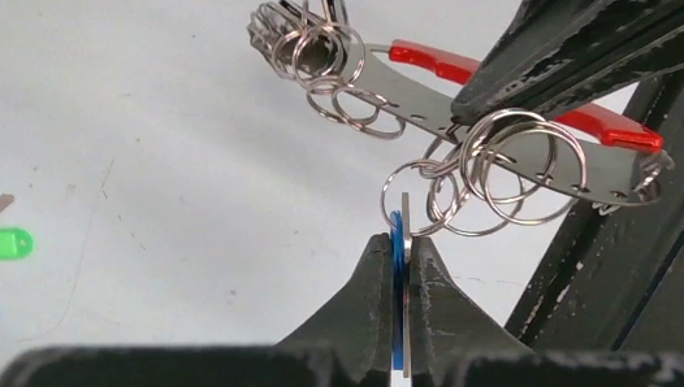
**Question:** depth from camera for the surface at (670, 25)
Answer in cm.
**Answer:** 10.1 centimeters

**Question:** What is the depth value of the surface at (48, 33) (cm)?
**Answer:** 40.2 centimeters

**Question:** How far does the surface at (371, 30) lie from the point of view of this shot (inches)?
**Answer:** 14.9 inches

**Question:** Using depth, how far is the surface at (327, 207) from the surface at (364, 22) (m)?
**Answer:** 0.132 meters

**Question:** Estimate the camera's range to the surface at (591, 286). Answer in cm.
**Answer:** 40.0 centimeters

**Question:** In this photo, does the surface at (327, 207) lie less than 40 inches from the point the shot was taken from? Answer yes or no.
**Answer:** yes

